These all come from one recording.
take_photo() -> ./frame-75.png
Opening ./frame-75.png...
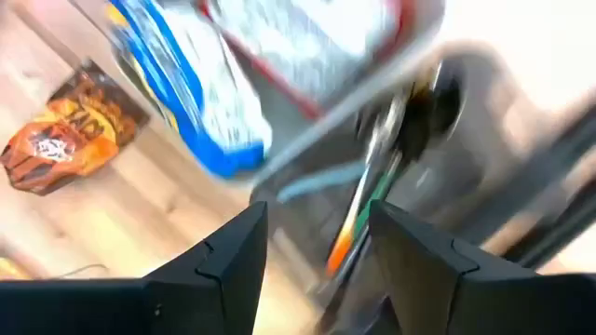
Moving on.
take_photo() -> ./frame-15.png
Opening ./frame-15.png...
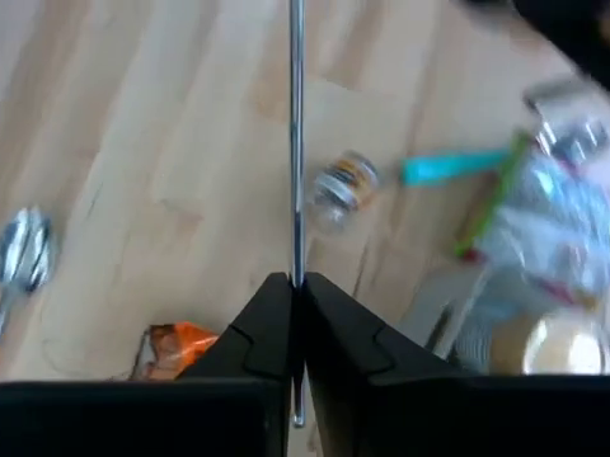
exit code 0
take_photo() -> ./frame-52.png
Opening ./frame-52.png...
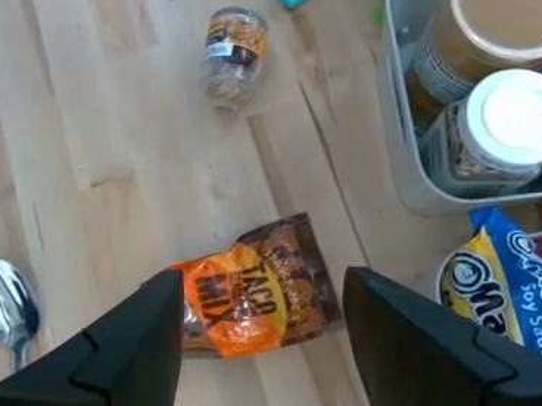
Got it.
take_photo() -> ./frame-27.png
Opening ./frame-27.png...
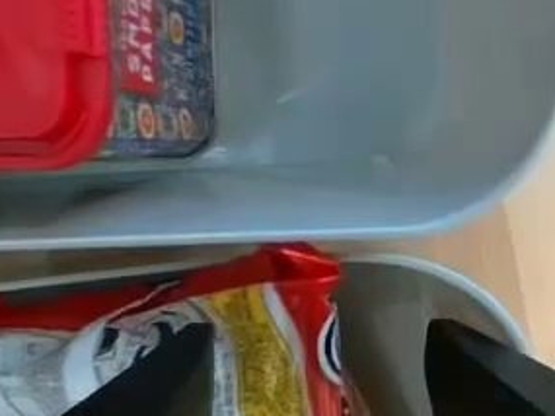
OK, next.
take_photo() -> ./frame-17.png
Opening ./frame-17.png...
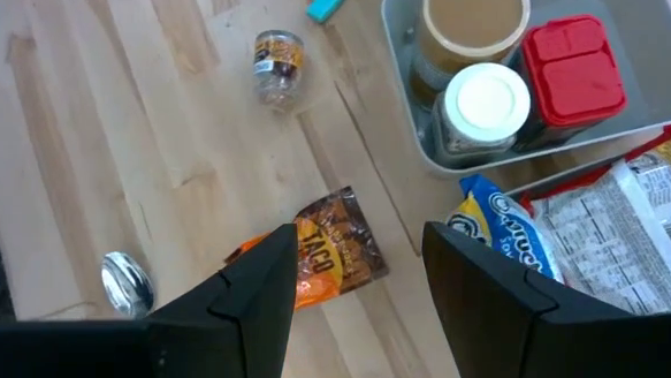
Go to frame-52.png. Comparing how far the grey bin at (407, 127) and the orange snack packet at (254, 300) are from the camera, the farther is the orange snack packet.
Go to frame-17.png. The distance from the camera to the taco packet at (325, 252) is 0.309 metres.
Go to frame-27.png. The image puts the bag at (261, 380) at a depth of 0.107 metres.
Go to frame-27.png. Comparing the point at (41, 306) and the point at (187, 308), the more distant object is the point at (41, 306).
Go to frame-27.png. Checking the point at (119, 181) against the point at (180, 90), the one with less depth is the point at (180, 90).
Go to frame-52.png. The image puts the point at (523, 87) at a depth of 0.220 metres.
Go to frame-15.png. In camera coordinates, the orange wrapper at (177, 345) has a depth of 0.263 metres.
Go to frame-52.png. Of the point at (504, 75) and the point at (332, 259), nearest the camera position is the point at (504, 75).
